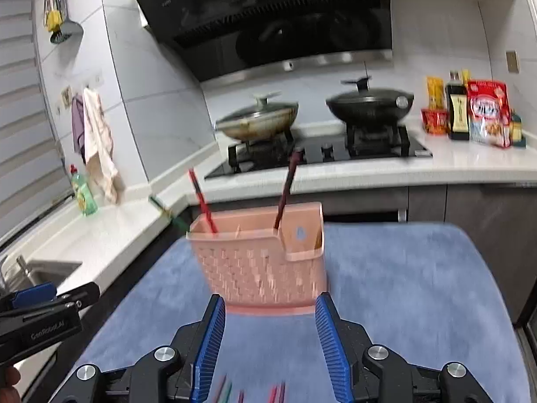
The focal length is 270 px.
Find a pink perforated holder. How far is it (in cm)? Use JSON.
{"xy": [264, 269], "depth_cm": 36.5}
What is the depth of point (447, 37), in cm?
77.7
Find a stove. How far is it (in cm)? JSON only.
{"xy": [361, 142], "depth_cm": 89.0}
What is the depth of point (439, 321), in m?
0.31
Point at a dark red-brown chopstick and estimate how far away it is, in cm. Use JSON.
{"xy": [281, 398], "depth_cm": 28.0}
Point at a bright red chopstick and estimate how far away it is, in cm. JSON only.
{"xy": [193, 178], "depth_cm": 39.8}
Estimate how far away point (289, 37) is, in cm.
88.8
